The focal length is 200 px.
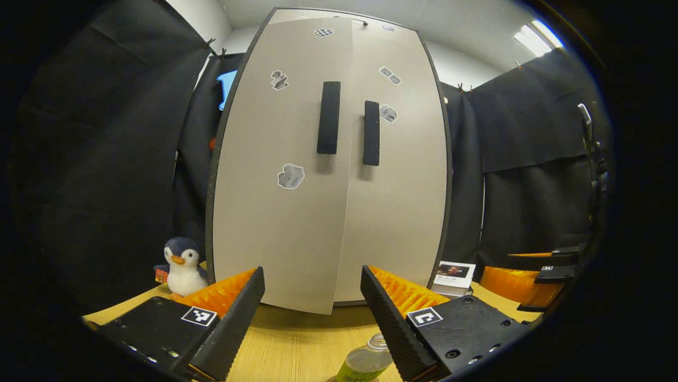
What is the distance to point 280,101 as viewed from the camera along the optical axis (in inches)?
13.43

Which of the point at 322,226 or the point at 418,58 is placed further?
the point at 418,58

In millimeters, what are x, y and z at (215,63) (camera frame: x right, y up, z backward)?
(-810, 976, -901)

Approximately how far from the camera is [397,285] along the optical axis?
0.386ft

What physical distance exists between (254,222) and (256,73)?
0.36 m

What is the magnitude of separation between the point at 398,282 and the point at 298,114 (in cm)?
33.3

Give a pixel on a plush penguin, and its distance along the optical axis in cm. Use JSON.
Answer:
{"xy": [183, 269], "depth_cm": 39.0}

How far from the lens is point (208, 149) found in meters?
0.93

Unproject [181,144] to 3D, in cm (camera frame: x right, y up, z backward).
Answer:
(-86.1, 28.6, -83.2)

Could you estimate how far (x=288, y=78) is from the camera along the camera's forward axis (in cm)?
34.3

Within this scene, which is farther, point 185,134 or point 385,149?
point 185,134

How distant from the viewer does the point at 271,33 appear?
1.178ft

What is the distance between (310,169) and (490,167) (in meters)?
1.14

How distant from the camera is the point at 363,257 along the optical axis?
387 mm

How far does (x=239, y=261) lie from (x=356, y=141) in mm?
344

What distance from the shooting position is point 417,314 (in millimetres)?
74

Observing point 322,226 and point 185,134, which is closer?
point 322,226

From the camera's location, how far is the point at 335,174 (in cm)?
32.2
